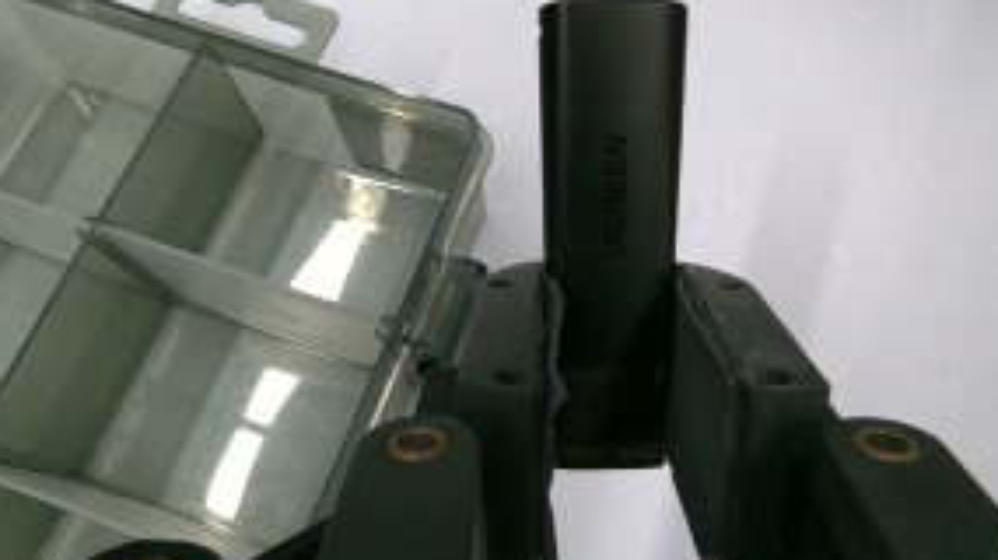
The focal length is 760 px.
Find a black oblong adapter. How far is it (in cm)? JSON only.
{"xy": [614, 204], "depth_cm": 9.1}
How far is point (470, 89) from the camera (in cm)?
20.6
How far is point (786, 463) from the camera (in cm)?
7.6
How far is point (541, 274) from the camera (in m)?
0.10
